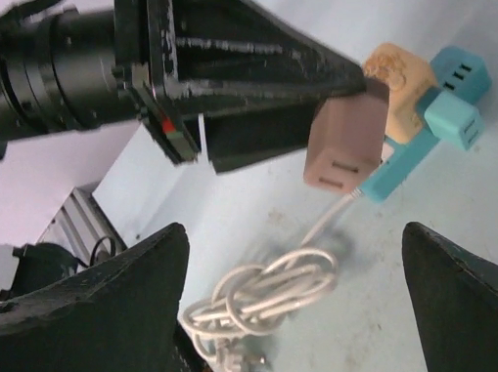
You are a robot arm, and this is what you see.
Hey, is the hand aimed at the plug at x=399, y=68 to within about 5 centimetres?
No.
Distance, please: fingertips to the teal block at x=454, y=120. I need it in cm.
21.3 centimetres.
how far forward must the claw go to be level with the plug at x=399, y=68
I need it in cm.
20.2 centimetres.
